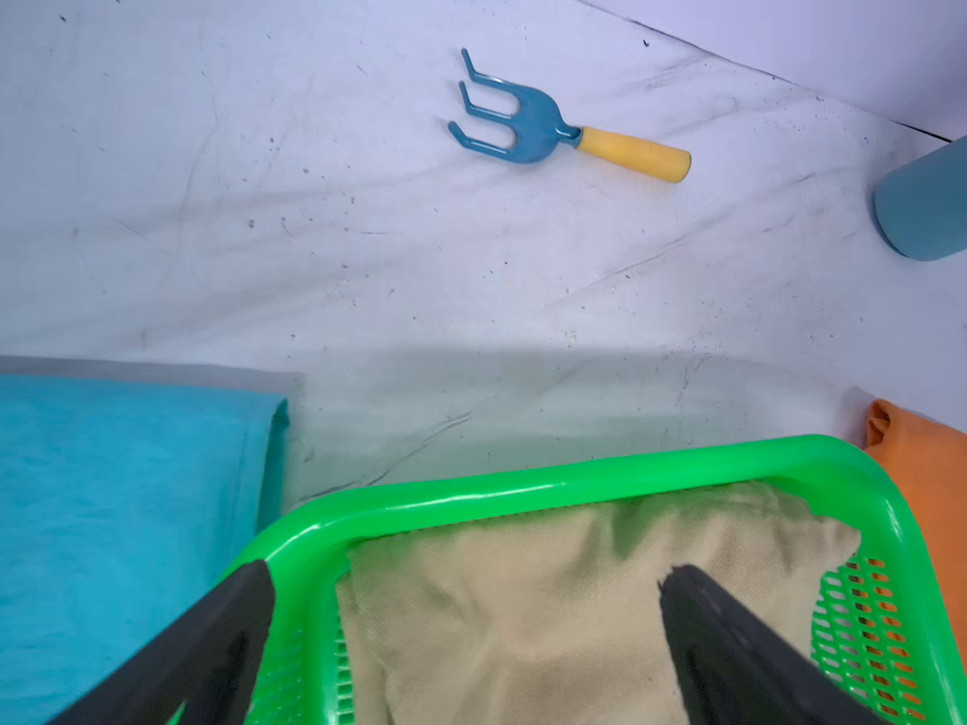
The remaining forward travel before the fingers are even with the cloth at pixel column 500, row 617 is 6.2 cm.
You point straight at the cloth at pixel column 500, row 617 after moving 1.2 cm to the right and 11.0 cm down.
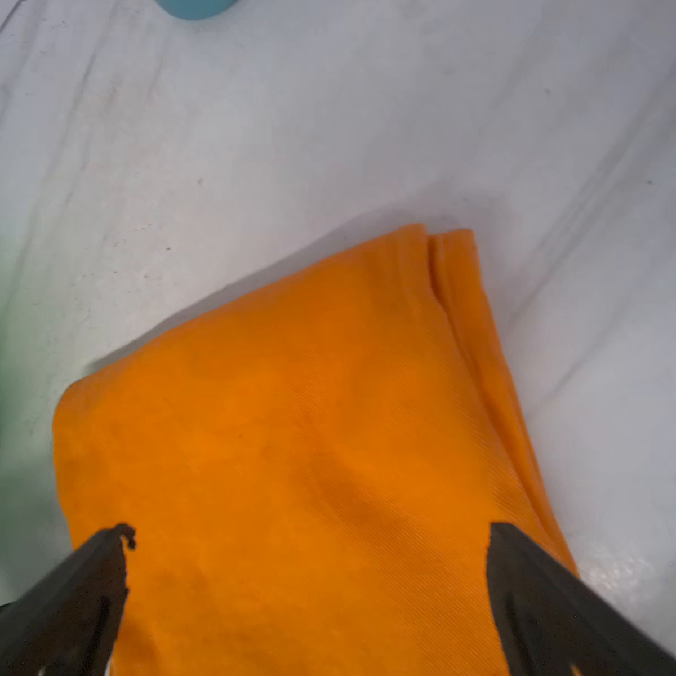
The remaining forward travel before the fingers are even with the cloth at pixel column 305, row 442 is 8.2 cm.
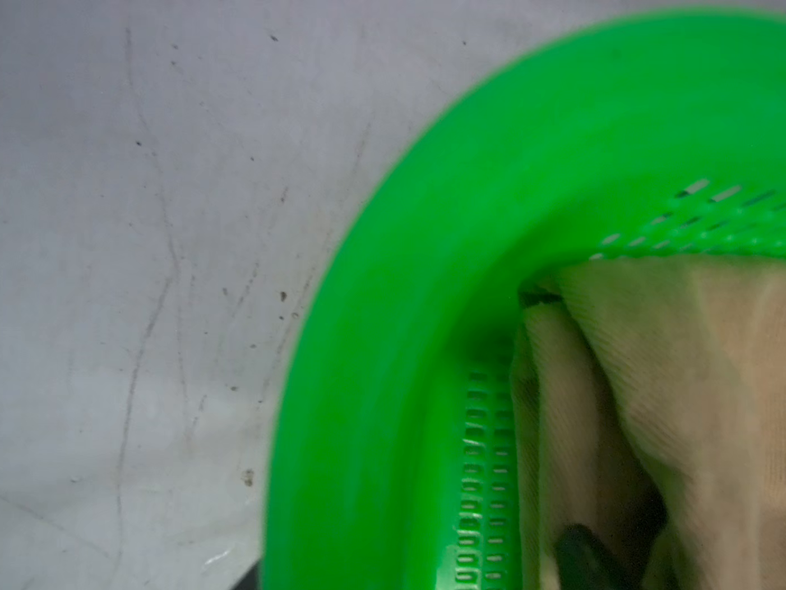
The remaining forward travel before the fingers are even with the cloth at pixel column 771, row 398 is 2.5 cm.
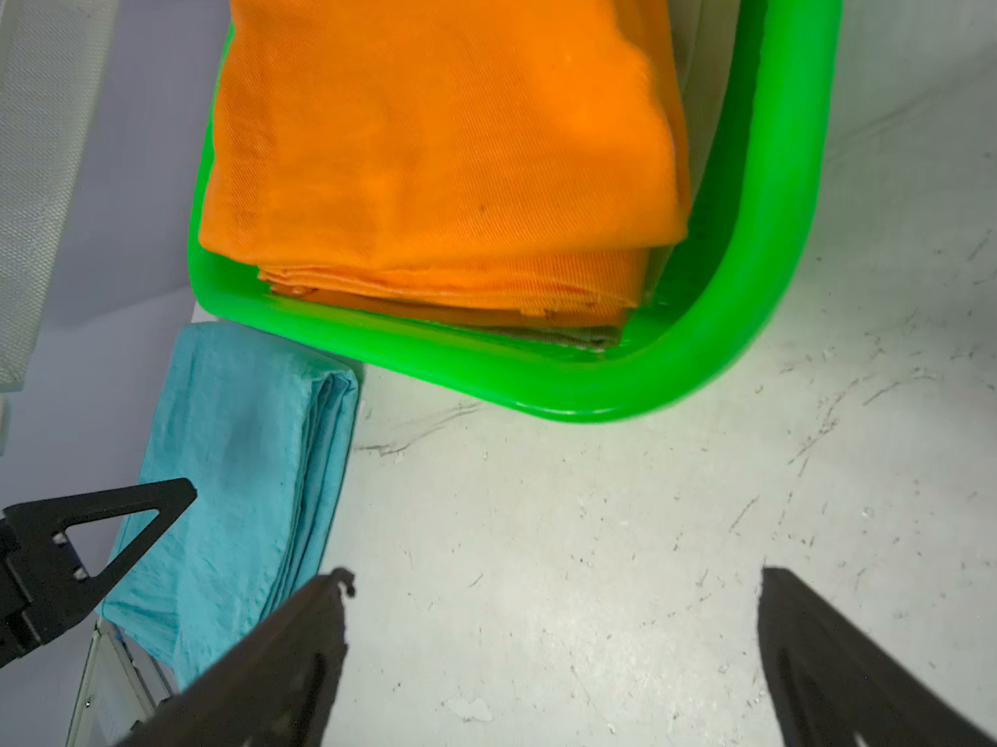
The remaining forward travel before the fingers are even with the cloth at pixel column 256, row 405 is 24.6 cm.
